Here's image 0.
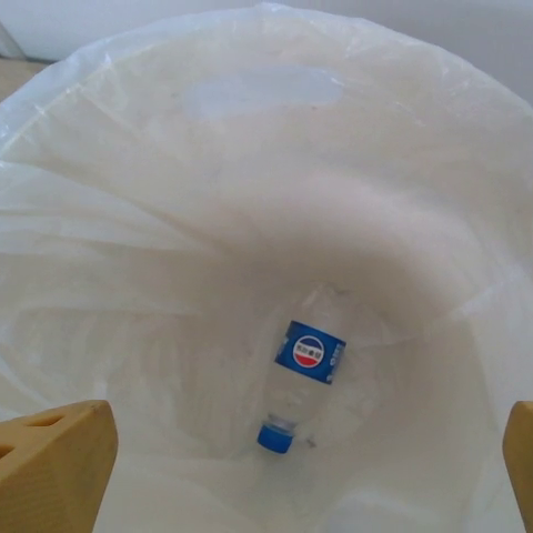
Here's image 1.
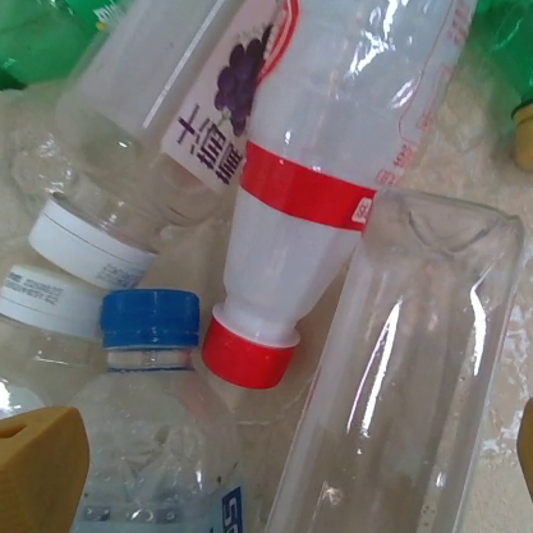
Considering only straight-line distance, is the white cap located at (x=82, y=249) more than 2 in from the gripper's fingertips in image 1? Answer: yes
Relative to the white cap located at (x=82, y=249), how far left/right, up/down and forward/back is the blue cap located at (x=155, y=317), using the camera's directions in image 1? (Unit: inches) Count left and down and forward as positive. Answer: (-0.9, 0.8, 0.0)
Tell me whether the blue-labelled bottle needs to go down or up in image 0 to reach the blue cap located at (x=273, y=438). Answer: down
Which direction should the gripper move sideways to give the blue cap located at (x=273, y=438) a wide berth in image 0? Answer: right
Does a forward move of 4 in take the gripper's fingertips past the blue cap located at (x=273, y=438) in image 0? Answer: no
